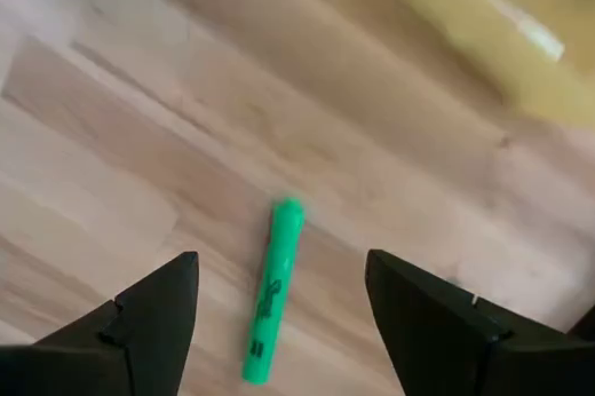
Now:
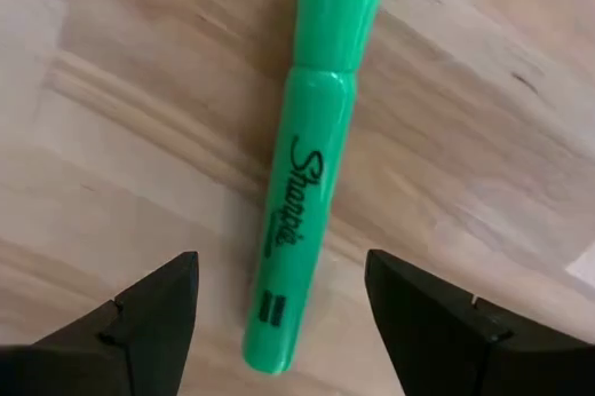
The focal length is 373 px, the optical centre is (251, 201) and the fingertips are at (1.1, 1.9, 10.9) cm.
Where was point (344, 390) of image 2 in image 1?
out of view
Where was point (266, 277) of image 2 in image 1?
[254, 332]
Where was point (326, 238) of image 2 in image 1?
[284, 316]
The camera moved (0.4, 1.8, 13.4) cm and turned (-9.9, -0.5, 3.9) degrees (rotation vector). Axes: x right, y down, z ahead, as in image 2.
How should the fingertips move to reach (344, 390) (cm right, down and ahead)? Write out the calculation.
Match in image 1: out of view, so can't triangulate
Estimated depth ≈ 15.2 cm
Right of the camera = (x - centre x) · depth / focal length = (344 - 251) · 15.2 / 373 = 3.8 cm
Down from the camera = (y - centre y) · depth / focal length = (390 - 201) · 15.2 / 373 = 7.7 cm
From the fingertips = (right, down, depth) - fingertips = (3.8, 7.7, 15.2) - (1.1, 1.9, 10.9) = (2.7, 5.8, 4.3) cm
Would the fingertips close on that exact spot? no
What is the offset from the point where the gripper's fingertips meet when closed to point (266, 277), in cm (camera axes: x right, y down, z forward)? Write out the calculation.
Match in image 1: (254, 332)
Lens distortion: small
Without the rotation = (254, 332) rotated by (9.9, 0.5, -3.9) degrees = (263, 263)
Disparity in y = 263 - 277 = -14 px
Pixels from centre = 263 - 201 = 62 px
Depth = (focal length · move down - pixels from centre · move ahead) / disparity = (373 · 1.8 - 62 · 13.4) / (-14) = (671.4 - 830.8) / (-14) = -159.4 / (-14) = 11.4 cm
Right of the camera = (x - centre x) · depth / focal length = (266 - 251) · 11.4 / 373 = 0.5 cm
Down from the camera = (y - centre y) · depth / focal length = (277 - 201) · 11.4 / 373 = 2.3 cm
From the fingertips = (right, down, depth) - fingertips = (0.5, 2.3, 11.4) - (1.1, 1.9, 10.9) = (-0.6, 0.4, 0.5) cm
Would the fingertips close on that exact spot? yes
